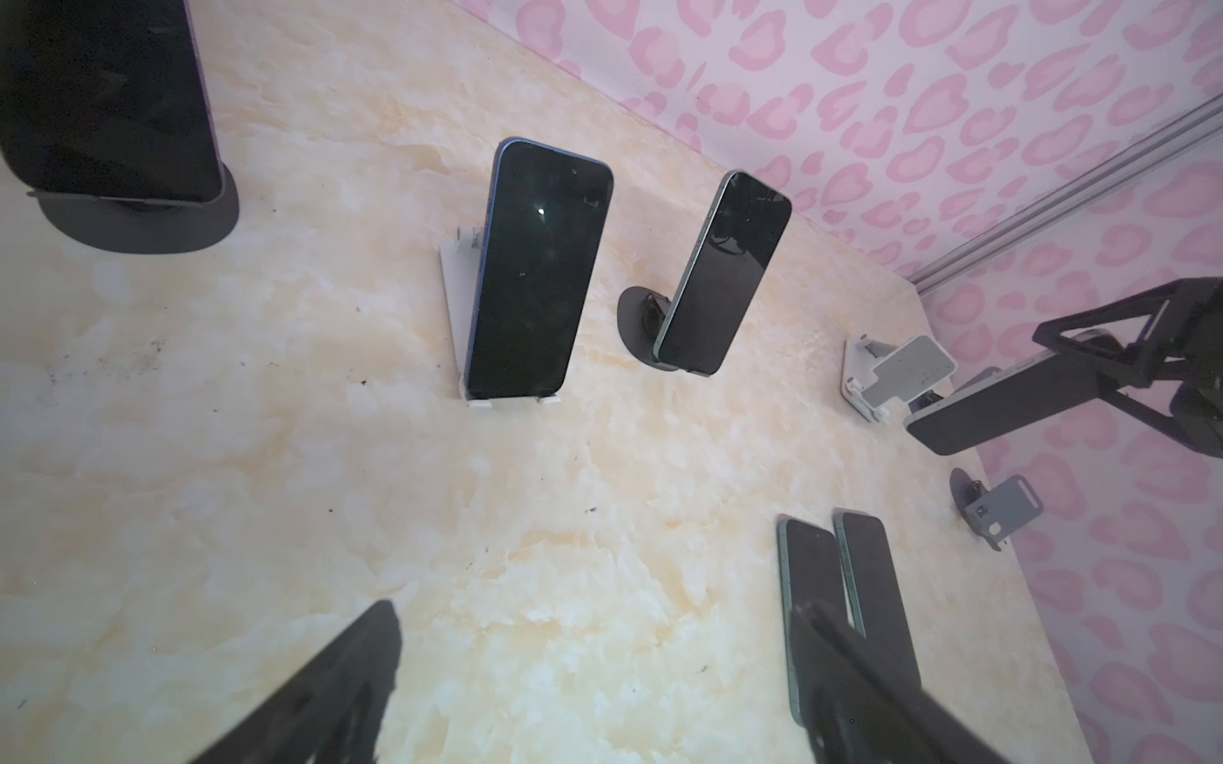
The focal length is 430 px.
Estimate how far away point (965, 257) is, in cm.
75.7
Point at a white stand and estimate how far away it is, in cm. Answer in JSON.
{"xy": [885, 372], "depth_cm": 50.6}
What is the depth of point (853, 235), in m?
0.75
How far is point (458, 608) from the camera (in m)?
0.24
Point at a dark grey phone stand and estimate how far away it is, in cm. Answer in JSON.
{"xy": [643, 306], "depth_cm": 41.2}
